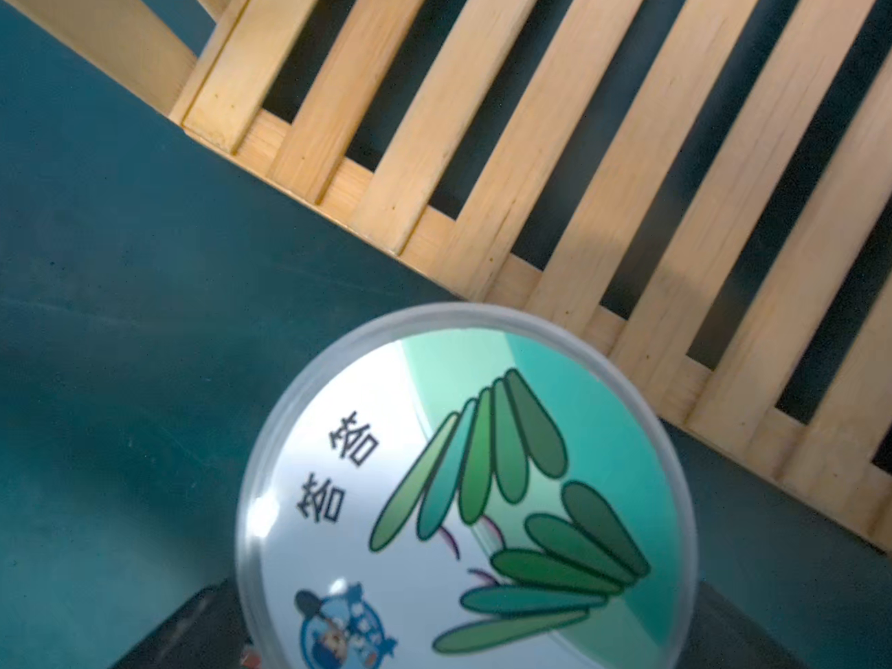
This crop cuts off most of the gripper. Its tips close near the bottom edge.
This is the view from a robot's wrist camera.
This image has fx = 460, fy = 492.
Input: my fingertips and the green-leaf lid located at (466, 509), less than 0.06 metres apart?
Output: yes
